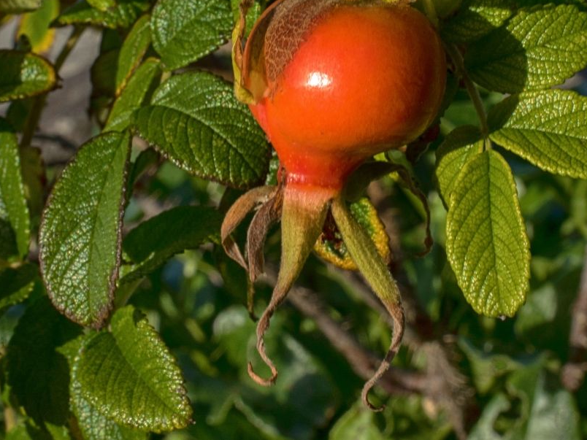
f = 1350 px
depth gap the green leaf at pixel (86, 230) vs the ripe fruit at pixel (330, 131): 0.029 m.
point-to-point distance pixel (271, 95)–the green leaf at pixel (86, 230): 0.044 m.
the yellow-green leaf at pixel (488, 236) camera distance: 0.194 m.
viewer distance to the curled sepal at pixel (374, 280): 0.185 m.
